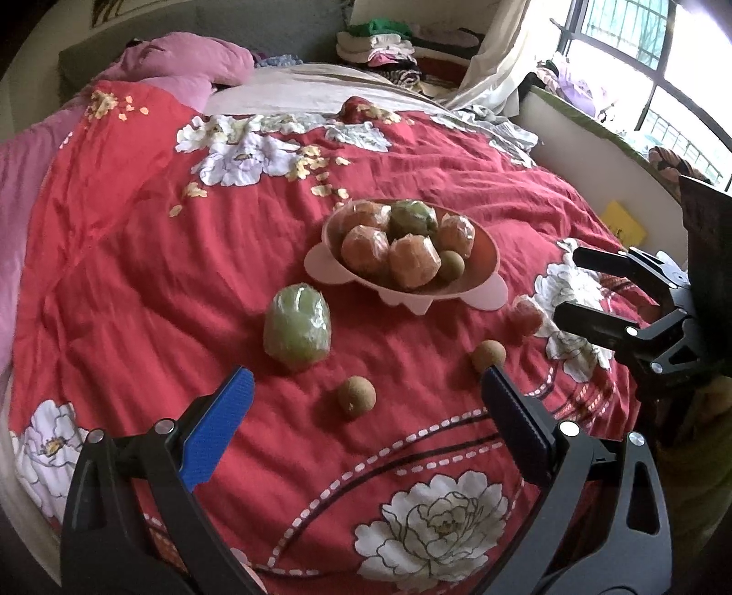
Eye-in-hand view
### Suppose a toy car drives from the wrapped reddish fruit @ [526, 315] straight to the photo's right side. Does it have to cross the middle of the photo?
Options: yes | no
no

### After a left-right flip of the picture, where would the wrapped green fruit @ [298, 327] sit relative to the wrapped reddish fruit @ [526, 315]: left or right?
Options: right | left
right

